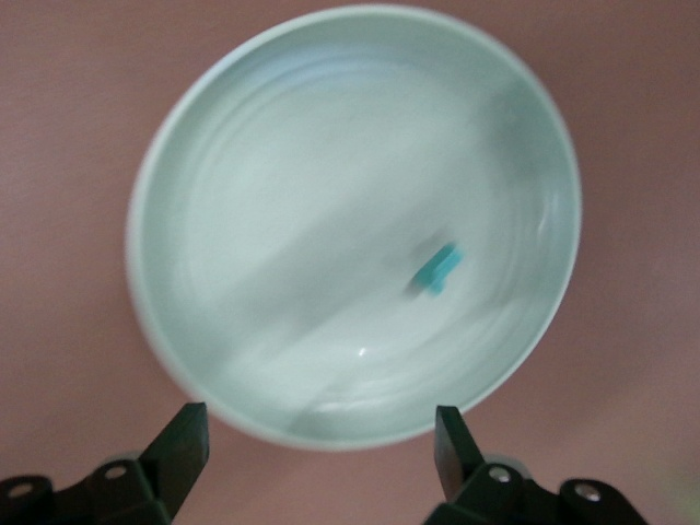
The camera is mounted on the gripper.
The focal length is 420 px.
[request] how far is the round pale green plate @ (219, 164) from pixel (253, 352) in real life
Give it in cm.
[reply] 9.1cm
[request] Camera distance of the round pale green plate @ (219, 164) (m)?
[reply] 0.175m
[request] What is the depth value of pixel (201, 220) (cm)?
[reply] 18.1cm
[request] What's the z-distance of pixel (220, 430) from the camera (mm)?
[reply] 230mm
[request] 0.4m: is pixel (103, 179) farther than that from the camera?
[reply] no
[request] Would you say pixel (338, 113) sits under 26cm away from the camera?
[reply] yes
